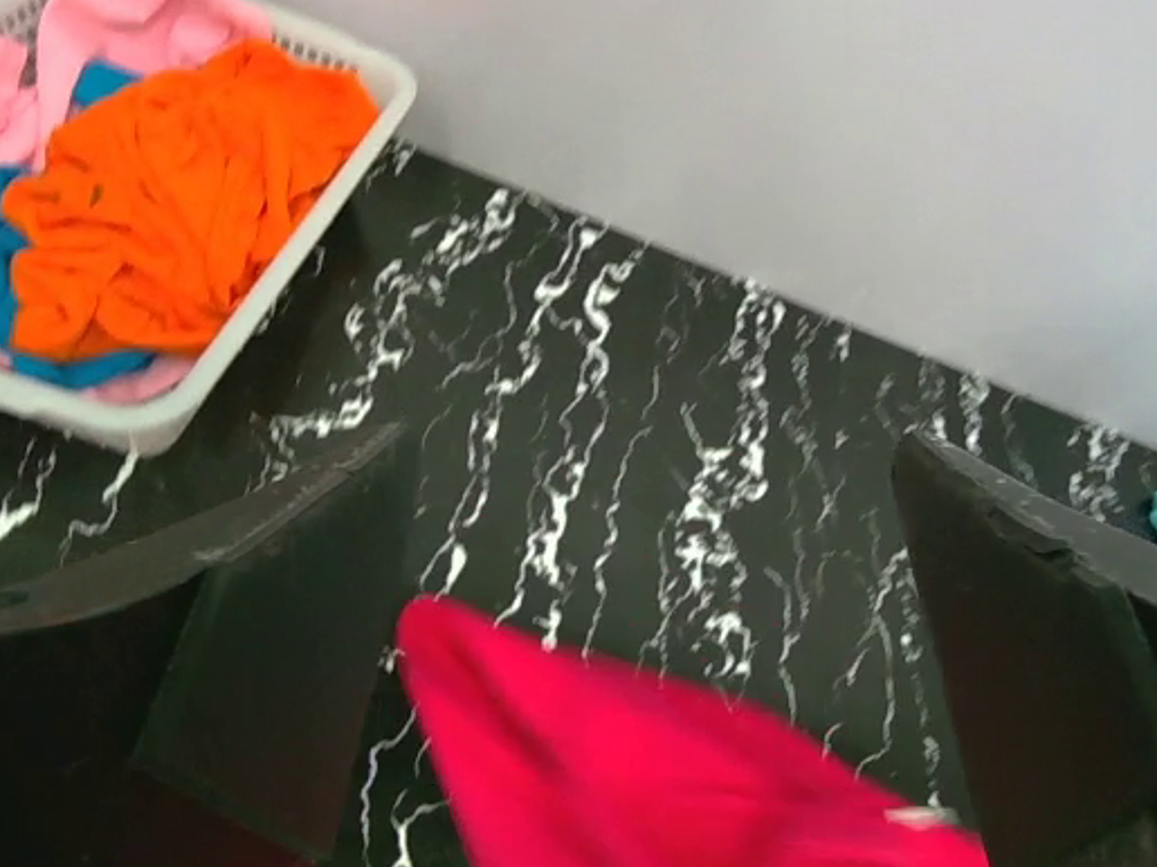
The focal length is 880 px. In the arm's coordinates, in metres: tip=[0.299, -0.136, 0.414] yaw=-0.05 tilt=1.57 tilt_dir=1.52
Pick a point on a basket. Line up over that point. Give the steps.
Basket: pixel (149, 427)
Spot straight below the gripper: (395, 863)
Gap right in the image ≈ -0.163 m
Gap up in the image ≈ 0.161 m
Image right, in the arm's axes = (cos(yaw), sin(yaw)) = (cos(-0.05), sin(-0.05)) = (0.999, -0.050)
Image up, in the arm's axes = (-sin(yaw), cos(yaw)) = (0.050, 0.999)
Move = gap right * image right + gap up * image up = -0.163 * (0.999, -0.050) + 0.161 * (0.050, 0.999) = (-0.155, 0.169) m
New position = tip + move = (0.299, -0.136) + (-0.155, 0.169) = (0.144, 0.033) m
Distance to move = sqrt((-0.155)^2 + 0.169^2) = 0.229 m
Lined up before moving (within 0.02 m)? 0.229 >= 0.02, so no
